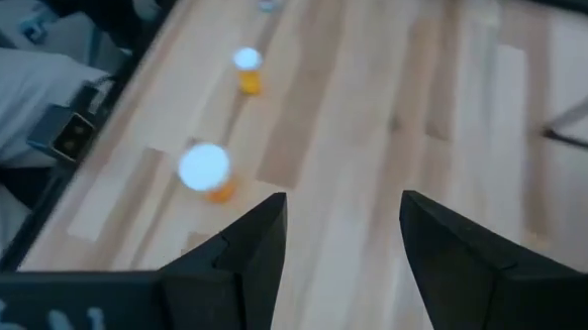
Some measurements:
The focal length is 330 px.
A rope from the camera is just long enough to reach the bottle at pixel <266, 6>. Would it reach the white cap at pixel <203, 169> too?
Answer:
yes
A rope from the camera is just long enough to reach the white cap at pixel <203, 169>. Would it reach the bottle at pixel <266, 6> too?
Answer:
no
